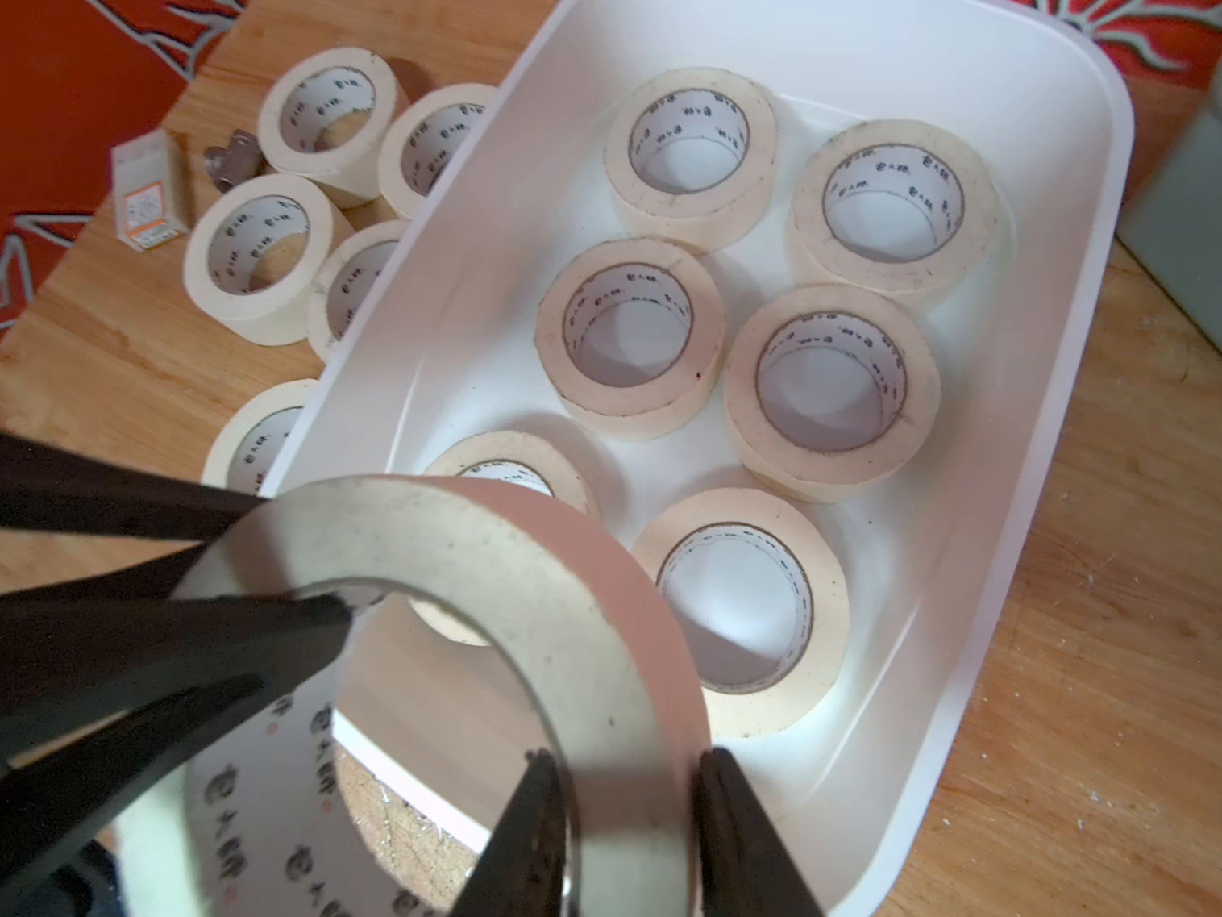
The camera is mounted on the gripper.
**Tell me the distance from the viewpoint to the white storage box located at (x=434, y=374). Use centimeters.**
about 36.0 cm

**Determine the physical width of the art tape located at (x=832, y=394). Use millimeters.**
about 120 mm

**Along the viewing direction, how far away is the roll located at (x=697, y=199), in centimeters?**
about 34.8 cm

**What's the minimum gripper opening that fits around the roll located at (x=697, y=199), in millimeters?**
about 117 mm

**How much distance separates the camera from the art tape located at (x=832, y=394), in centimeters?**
about 33.8 cm

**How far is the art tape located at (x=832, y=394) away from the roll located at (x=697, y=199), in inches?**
about 5.7 in

